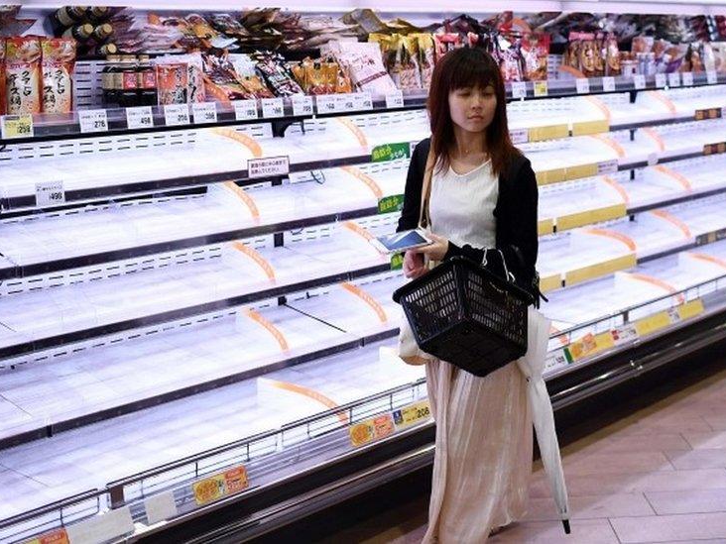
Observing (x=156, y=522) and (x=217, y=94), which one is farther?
(x=217, y=94)

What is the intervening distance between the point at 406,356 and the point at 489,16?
237 cm

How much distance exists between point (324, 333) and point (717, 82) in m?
2.99

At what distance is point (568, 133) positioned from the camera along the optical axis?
476cm

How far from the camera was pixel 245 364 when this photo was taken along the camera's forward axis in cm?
355

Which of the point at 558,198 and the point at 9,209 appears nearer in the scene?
the point at 9,209

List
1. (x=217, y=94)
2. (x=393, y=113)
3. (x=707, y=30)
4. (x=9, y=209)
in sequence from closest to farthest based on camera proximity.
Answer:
(x=9, y=209) → (x=217, y=94) → (x=393, y=113) → (x=707, y=30)

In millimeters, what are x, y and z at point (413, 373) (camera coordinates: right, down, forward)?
(177, 358, 3947)

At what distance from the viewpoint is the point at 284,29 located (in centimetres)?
396

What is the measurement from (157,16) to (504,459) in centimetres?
184

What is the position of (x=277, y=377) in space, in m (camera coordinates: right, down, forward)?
(-0.30, 0.37, 3.94)

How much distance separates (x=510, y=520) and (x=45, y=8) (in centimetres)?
213

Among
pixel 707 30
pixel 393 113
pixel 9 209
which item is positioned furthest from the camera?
pixel 707 30

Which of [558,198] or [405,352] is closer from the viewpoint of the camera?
[405,352]

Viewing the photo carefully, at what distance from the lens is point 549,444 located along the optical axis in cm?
330

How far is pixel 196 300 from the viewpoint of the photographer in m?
3.44

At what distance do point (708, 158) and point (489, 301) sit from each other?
13.1 feet

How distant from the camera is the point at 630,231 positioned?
18.5 ft

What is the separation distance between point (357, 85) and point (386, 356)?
3.20ft

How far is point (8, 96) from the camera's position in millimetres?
3091

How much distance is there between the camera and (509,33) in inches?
189

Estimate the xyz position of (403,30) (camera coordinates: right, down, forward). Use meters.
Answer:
(0.16, -0.94, 4.35)

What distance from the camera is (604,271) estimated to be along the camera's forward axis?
4937 millimetres
